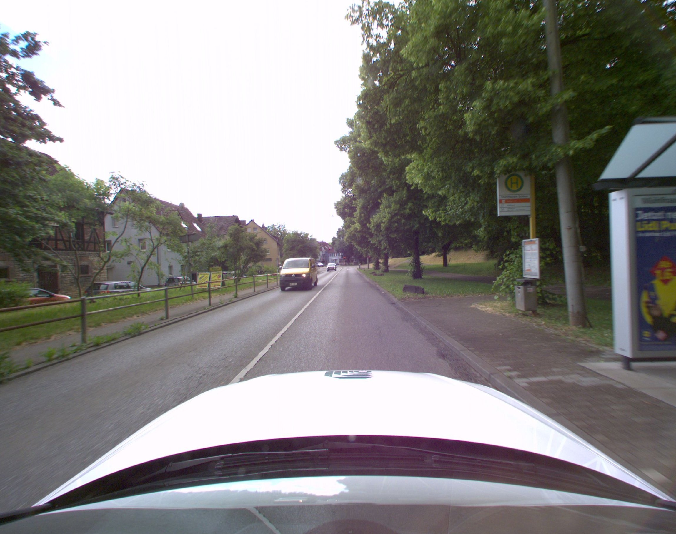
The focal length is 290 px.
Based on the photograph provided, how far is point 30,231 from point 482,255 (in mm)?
56849

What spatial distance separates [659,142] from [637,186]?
61 cm

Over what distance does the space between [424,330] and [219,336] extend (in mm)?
4563

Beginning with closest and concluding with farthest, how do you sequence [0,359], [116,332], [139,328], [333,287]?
[0,359] → [116,332] → [139,328] → [333,287]

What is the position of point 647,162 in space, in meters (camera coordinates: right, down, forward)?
(3.45, -1.15, 3.09)

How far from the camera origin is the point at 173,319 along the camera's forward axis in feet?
27.2

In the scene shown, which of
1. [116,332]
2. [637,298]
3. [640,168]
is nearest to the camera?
[640,168]

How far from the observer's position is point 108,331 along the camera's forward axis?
273 inches

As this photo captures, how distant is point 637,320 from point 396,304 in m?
7.01

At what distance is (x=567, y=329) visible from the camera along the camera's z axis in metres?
5.22

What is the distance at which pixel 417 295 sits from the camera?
11.2m

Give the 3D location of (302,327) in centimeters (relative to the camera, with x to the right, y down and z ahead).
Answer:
(-86, 144, 695)

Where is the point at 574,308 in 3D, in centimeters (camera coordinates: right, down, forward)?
(446, 77, 529)

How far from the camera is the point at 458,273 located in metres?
26.2

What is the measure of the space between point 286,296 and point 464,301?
25.8 feet

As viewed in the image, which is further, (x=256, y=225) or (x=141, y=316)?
(x=256, y=225)

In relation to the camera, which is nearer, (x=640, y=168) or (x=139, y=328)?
(x=640, y=168)

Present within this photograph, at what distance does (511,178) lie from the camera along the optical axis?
649 centimetres

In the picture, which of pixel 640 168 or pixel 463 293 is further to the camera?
pixel 463 293

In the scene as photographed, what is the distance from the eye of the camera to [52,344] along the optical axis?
589 centimetres

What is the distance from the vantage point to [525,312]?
681 cm

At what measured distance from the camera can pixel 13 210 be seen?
7135 mm

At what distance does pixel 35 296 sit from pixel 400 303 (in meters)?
14.2
